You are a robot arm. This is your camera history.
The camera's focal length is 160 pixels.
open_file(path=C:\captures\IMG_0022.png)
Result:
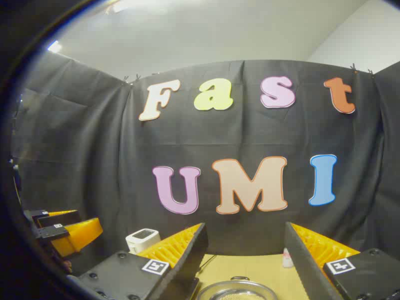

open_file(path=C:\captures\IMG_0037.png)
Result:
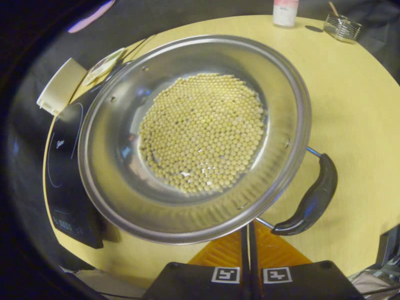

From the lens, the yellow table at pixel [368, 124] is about 13 centimetres away.
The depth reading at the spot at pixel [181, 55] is 21 centimetres.
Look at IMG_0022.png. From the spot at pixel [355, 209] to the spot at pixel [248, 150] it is 75 centimetres.
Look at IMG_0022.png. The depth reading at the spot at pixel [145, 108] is 93 centimetres.
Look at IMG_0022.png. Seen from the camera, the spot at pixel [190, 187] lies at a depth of 85 centimetres.
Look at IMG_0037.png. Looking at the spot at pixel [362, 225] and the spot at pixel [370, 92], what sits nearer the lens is the spot at pixel [362, 225].
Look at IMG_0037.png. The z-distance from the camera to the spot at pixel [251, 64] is 17 centimetres.
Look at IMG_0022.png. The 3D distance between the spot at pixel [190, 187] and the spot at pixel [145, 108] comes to 59 centimetres.
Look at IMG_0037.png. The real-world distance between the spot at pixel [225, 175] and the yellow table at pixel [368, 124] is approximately 22 centimetres.
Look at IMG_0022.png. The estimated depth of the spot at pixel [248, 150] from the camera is 78 centimetres.
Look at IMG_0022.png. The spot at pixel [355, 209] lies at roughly 50 centimetres from the camera.
